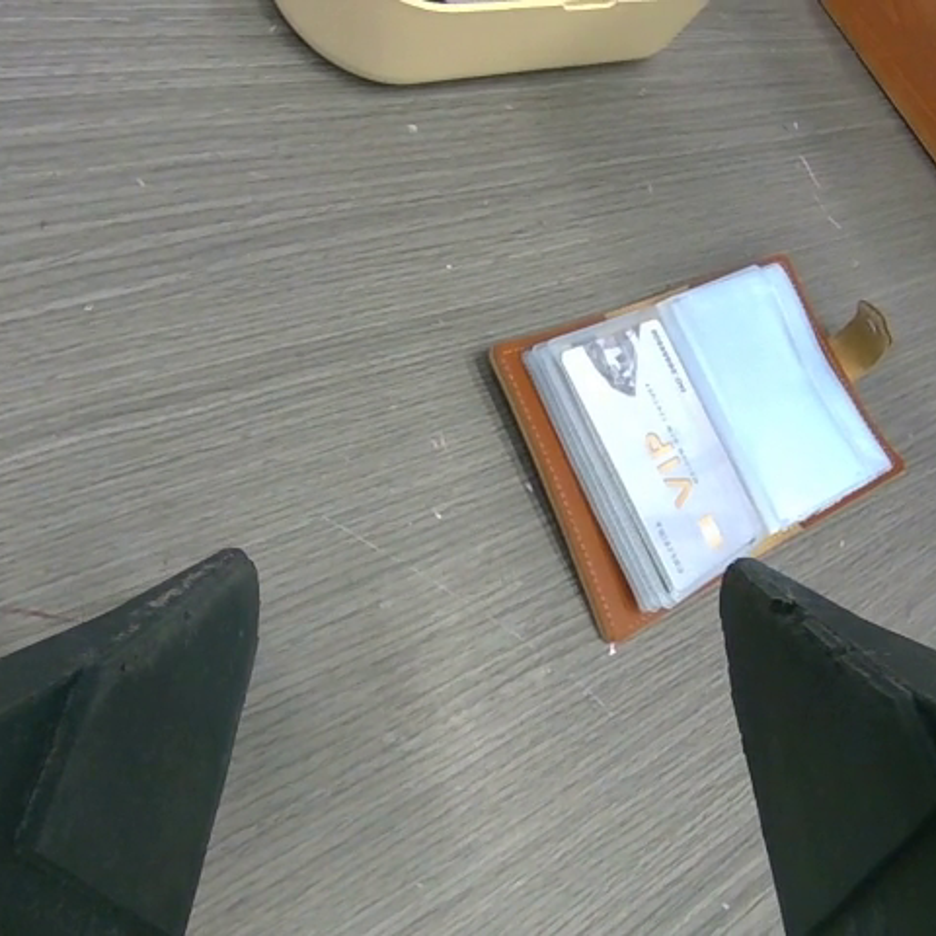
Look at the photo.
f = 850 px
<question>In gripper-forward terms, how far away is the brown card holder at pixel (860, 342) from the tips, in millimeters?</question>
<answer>Something like 180 mm.</answer>
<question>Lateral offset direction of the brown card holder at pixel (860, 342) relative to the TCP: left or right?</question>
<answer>For the brown card holder at pixel (860, 342), it's right.</answer>
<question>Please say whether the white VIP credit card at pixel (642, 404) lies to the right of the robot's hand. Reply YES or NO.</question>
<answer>YES</answer>
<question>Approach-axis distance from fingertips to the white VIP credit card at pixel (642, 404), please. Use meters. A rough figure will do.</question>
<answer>The white VIP credit card at pixel (642, 404): 0.12 m.</answer>
